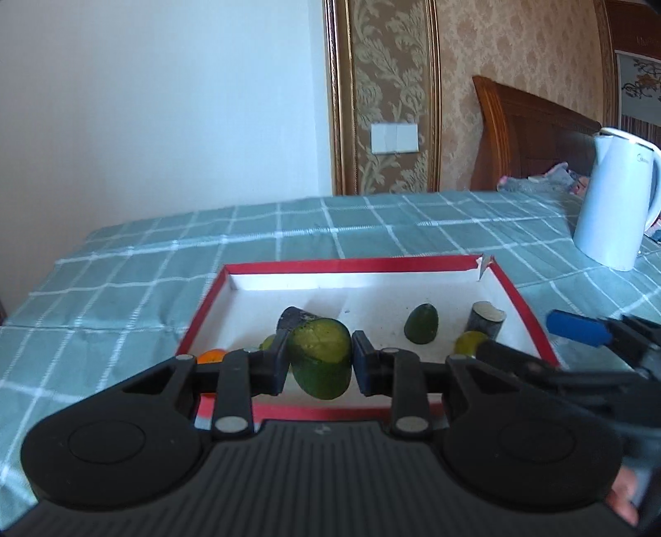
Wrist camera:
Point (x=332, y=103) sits 73.3 cm from the camera.
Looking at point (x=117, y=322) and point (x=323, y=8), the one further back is point (x=323, y=8).
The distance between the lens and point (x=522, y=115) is 99.3 cm.
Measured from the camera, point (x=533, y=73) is 103.5 cm away.
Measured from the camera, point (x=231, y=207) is 62.3 cm away.
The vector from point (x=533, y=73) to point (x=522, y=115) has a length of 36.5 cm.
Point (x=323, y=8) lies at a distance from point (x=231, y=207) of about 58.6 cm.
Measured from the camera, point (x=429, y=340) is 26.5 cm away.
